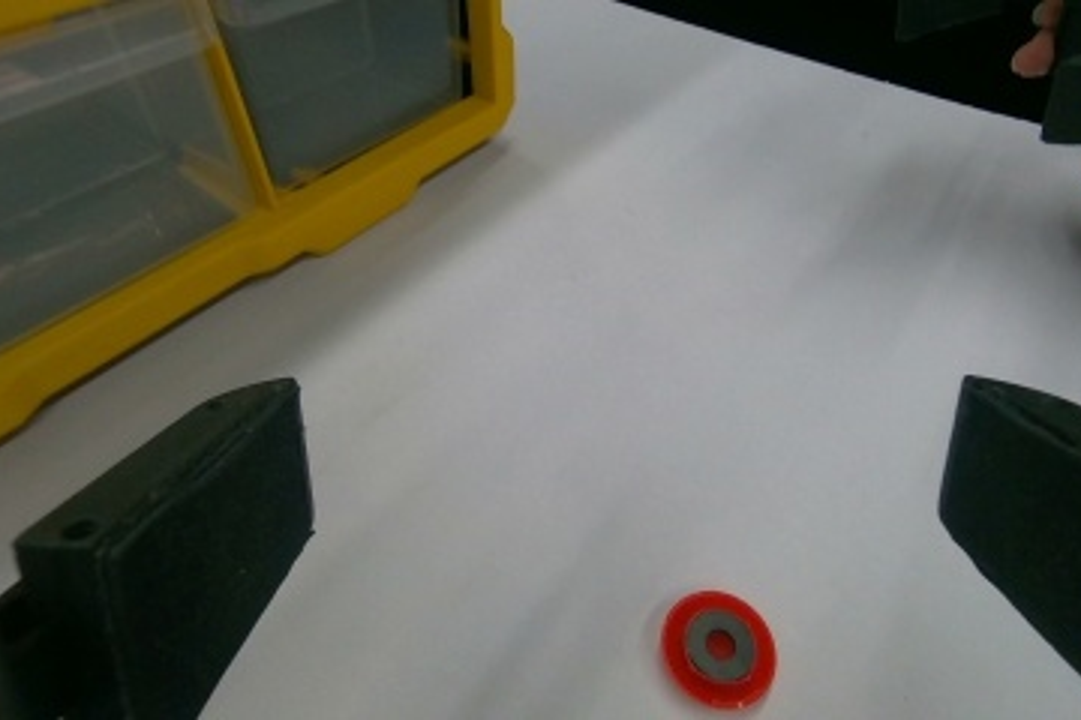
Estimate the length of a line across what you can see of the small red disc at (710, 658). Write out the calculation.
Actual size ~ 2.8 cm
Endpoints: (682, 687), (756, 613)
Apparent size = sqrt((756 - 682)**2 + (687 - 613)**2) = 105 px
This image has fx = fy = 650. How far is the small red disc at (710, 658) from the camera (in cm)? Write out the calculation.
Depth = focal length * actual size / apparent size = 650 * 2.8 / 105 = 17.3 cm
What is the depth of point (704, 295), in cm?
26.3
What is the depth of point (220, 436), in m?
0.069
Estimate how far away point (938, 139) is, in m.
0.352
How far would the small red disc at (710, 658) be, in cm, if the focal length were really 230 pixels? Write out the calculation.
Depth = focal length * actual size / apparent size = 230 * 2.8 / 105 = 6.1 cm
